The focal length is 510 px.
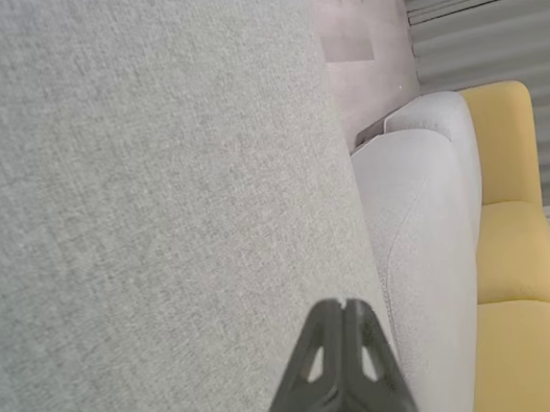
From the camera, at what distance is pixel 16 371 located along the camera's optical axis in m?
0.119

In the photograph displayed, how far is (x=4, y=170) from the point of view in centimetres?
12.8

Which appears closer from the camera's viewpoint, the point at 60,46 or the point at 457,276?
the point at 60,46

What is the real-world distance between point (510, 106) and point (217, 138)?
2.786 meters

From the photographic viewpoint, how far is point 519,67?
3342 mm

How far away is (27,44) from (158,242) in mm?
63

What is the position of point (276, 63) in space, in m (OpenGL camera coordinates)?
(0.002, 0.074, -0.280)

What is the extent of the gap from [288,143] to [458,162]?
136.5 cm

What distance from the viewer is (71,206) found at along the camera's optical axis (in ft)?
0.464

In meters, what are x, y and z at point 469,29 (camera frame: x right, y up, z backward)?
(1.281, 1.162, -3.393)

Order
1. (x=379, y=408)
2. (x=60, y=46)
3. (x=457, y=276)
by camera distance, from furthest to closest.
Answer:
(x=457, y=276) → (x=60, y=46) → (x=379, y=408)

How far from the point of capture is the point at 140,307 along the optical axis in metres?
0.154

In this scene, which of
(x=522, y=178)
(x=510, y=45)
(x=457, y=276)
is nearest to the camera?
(x=457, y=276)

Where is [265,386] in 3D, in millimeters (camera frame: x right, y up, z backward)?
(-4, -73, -201)

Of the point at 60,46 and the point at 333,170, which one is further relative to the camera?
the point at 333,170

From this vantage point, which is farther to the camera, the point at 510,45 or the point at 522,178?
the point at 510,45

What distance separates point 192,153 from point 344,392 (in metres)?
0.131

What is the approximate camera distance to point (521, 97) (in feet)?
8.691

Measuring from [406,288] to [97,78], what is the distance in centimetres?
56.0

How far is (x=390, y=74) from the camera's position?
2636 mm

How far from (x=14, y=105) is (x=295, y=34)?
219mm

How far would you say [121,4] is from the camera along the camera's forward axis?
0.575ft

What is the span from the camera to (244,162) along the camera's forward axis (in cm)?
22.3
